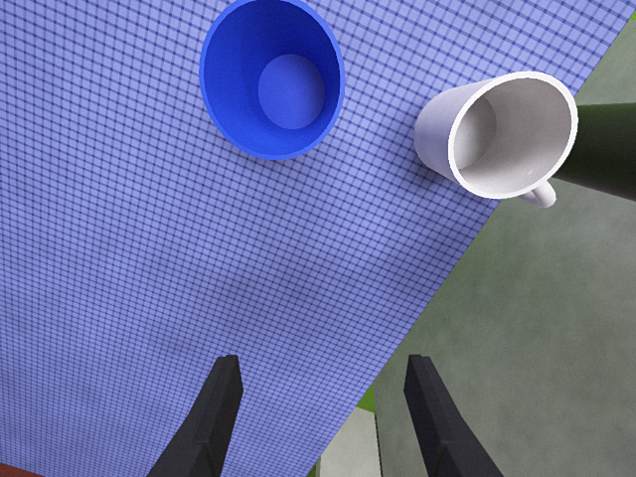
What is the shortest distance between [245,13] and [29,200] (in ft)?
1.018

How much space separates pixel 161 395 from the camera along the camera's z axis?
41.0 centimetres

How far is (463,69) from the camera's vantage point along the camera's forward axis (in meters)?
0.232

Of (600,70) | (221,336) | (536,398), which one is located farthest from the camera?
(600,70)

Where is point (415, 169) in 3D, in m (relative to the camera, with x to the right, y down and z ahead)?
(0.089, -0.063, 0.265)

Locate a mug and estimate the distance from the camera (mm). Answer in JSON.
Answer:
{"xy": [500, 135], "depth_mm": 237}

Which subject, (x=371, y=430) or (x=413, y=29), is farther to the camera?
(x=371, y=430)

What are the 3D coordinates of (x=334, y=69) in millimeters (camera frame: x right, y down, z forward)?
(10, -108, 184)

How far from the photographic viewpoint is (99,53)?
0.248 meters

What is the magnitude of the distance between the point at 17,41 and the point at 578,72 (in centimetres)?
46.4

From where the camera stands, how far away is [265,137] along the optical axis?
0.724 ft

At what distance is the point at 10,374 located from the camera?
417mm

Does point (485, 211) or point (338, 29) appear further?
point (485, 211)

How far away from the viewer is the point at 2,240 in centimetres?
33.0

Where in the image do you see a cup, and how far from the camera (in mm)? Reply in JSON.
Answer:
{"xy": [271, 77], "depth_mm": 241}

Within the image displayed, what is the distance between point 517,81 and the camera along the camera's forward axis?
0.171 meters

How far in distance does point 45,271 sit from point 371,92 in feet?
1.349

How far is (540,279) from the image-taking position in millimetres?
550

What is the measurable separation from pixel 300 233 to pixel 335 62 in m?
0.161
